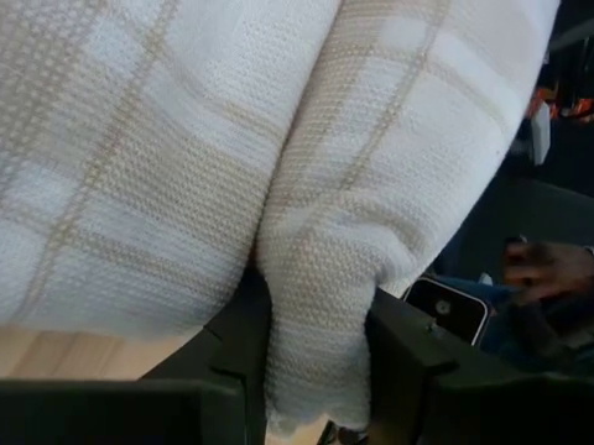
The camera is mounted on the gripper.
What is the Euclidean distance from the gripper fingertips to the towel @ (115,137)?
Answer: 63 millimetres
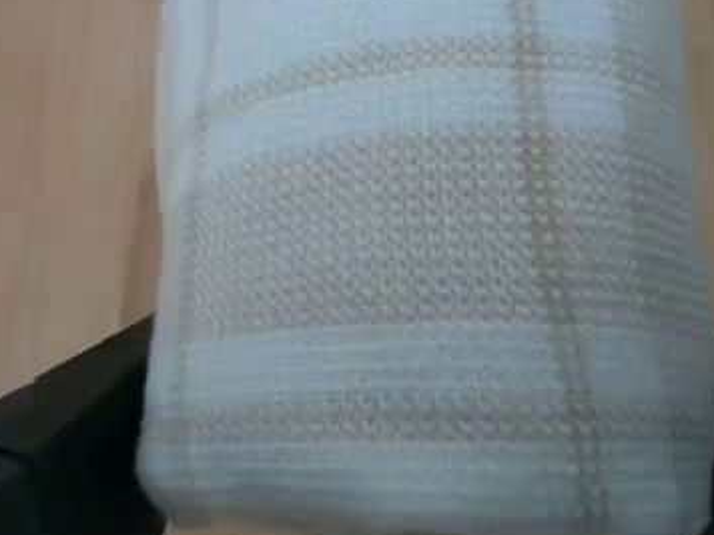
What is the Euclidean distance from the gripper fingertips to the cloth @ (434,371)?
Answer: 38 millimetres
